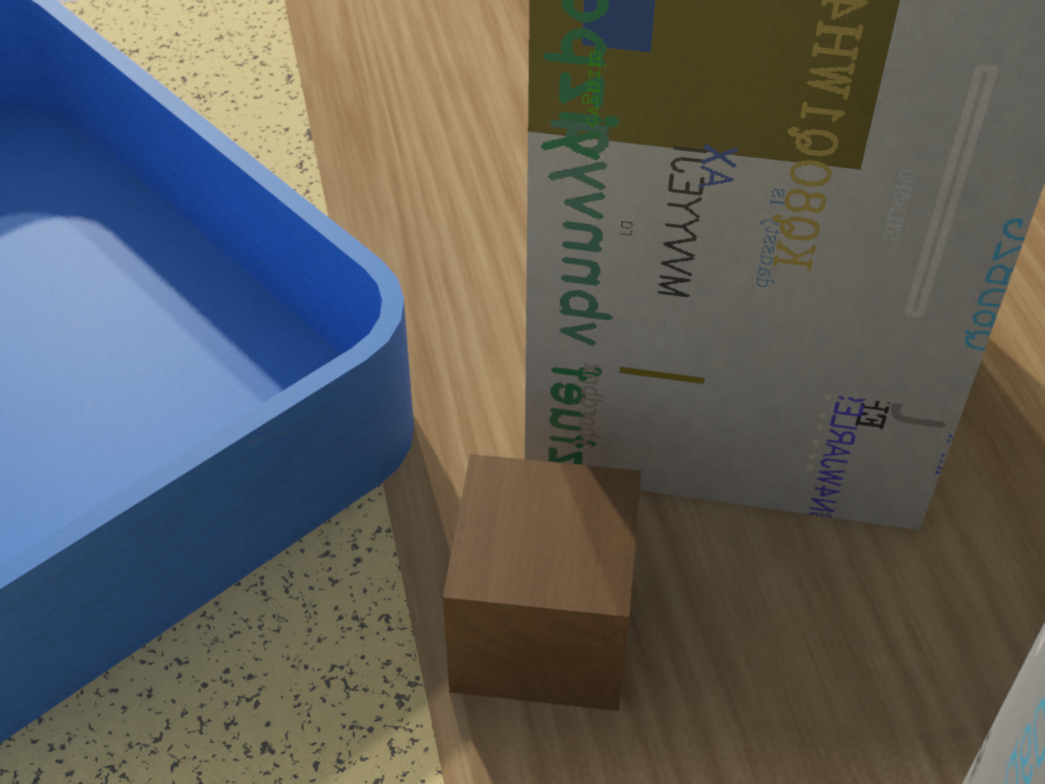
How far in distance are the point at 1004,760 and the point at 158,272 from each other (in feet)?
0.728

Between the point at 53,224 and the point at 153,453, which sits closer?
the point at 153,453

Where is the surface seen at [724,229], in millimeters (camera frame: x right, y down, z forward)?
(31, -25, 216)

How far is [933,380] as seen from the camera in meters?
0.231

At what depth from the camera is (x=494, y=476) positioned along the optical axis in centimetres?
23.3

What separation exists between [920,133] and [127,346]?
0.542ft

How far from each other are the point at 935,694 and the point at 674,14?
12.3 centimetres

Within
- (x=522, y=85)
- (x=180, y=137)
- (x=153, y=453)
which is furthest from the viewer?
(x=522, y=85)

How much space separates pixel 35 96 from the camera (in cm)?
33.8

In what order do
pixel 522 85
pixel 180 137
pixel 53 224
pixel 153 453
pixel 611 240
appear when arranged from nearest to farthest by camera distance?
pixel 611 240 → pixel 153 453 → pixel 180 137 → pixel 53 224 → pixel 522 85

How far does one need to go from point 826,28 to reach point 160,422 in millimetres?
150

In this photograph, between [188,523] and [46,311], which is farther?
[46,311]

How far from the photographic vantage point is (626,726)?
23.4 centimetres

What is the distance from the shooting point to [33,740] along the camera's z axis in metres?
0.232

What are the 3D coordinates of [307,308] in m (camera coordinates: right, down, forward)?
(-0.044, -0.017, 0.287)

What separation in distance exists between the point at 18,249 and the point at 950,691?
0.210 m

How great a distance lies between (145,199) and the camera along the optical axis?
31.8 cm

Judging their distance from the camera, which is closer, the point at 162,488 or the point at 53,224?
the point at 162,488

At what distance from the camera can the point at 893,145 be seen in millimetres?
199

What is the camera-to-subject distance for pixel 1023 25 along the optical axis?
0.597 ft

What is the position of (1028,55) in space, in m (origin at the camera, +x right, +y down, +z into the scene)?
(0.066, -0.044, 0.185)

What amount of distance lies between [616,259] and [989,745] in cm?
10.8

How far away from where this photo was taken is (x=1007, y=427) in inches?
10.94
